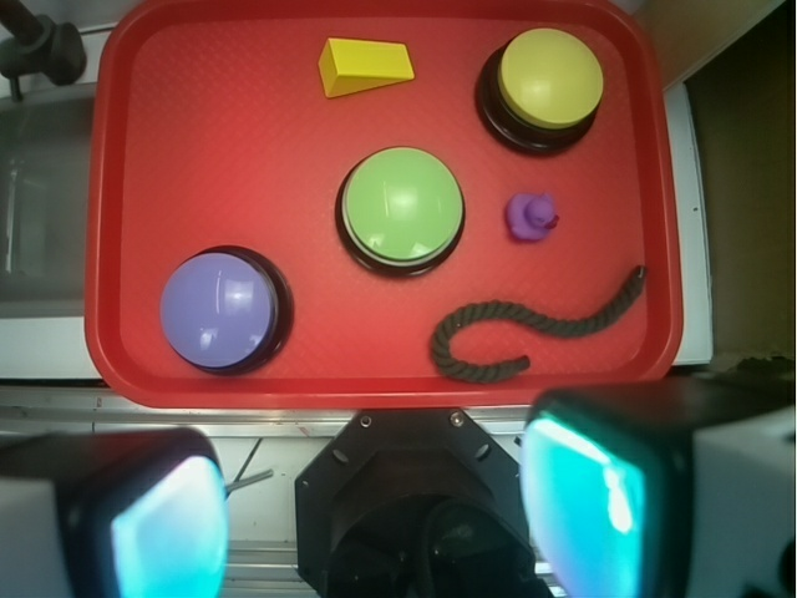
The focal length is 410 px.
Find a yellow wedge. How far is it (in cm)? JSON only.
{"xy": [363, 66], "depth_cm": 27.8}
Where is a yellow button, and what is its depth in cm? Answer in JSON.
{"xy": [549, 79], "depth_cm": 26.3}
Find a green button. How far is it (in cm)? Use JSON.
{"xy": [400, 206], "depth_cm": 25.2}
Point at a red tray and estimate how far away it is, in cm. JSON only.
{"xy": [125, 187], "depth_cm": 28.2}
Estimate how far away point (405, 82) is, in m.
0.29
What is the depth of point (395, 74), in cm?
28.5
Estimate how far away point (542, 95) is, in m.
0.26
